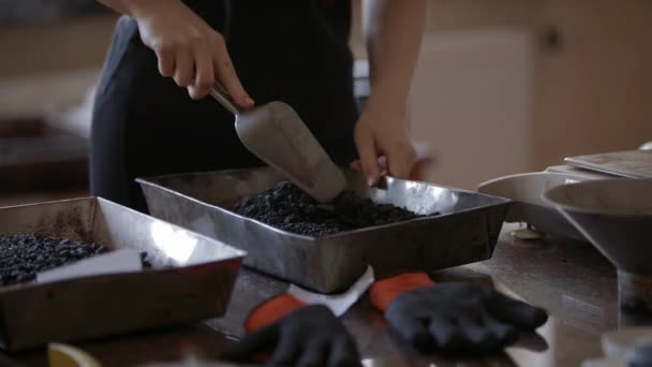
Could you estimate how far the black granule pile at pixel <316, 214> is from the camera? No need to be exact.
I'd estimate 172 cm.
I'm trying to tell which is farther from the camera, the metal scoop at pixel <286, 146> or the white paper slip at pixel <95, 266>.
My answer is the metal scoop.
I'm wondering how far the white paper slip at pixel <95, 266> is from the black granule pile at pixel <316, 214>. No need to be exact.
I'd say 35 cm.
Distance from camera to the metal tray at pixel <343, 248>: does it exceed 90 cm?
yep
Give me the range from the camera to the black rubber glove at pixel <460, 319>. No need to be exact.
142 cm, roughly.
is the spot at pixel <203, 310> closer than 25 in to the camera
nope
